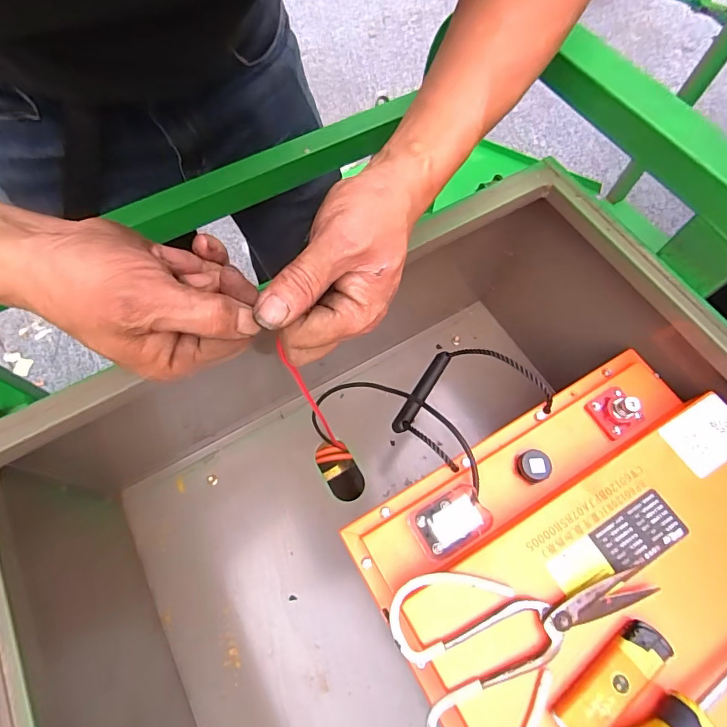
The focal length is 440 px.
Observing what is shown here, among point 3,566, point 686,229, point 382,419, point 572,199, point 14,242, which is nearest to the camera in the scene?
point 14,242

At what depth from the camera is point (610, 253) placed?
386 mm

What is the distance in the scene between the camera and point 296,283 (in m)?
0.223

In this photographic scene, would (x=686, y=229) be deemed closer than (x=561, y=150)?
Yes

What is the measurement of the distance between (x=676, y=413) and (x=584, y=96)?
269 millimetres

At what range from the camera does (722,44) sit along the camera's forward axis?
808mm

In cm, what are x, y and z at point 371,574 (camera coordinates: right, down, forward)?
(0.6, 16.2, 34.3)

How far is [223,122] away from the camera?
48.1 centimetres

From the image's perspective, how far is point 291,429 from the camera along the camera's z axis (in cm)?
56.1

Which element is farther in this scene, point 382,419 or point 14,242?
point 382,419

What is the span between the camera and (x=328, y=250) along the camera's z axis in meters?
0.221

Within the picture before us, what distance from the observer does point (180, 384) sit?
0.573 m

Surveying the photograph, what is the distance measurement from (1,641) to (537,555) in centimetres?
33.3

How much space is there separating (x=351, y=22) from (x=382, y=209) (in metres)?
2.071

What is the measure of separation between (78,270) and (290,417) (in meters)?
0.391

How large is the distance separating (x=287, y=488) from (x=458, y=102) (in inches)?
17.16

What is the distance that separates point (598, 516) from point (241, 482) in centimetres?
38.4

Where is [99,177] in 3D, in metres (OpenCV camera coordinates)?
(-0.275, -0.193, 0.447)

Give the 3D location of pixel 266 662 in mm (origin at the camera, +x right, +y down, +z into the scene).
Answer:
(-103, 312, 464)

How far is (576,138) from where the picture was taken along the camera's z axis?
5.007ft

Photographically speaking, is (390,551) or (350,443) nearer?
(390,551)

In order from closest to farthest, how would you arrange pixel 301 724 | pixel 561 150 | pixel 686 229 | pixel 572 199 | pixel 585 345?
pixel 686 229
pixel 572 199
pixel 301 724
pixel 585 345
pixel 561 150

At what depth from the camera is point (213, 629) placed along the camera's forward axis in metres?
0.472
